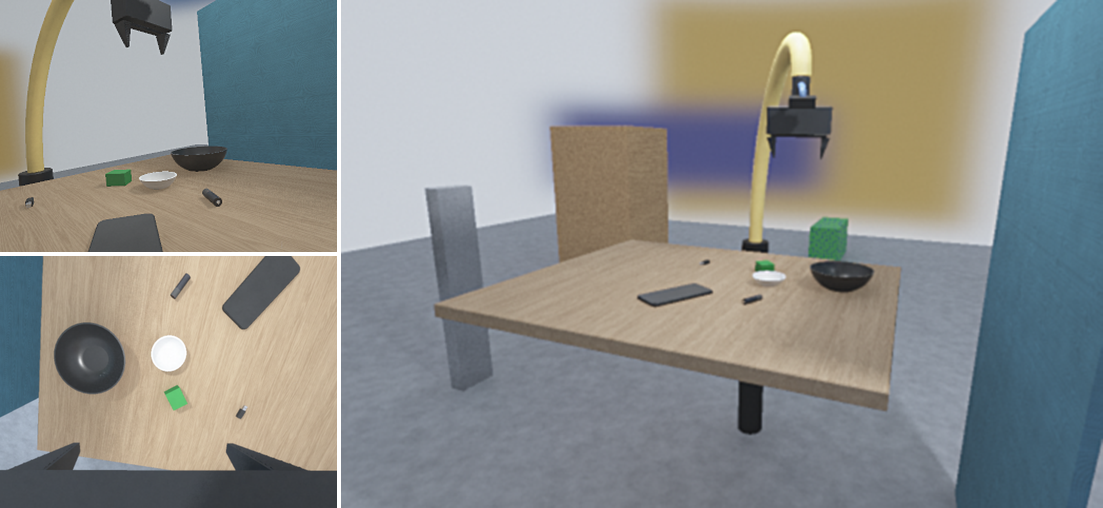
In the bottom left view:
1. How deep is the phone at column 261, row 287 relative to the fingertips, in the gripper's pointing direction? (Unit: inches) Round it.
about 11 in
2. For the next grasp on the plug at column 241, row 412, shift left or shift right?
right
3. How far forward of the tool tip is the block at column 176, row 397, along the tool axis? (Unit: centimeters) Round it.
about 27 cm
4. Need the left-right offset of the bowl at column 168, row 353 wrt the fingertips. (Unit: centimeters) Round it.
5 cm to the right
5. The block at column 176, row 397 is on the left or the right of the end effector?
right
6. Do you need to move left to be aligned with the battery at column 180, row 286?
no
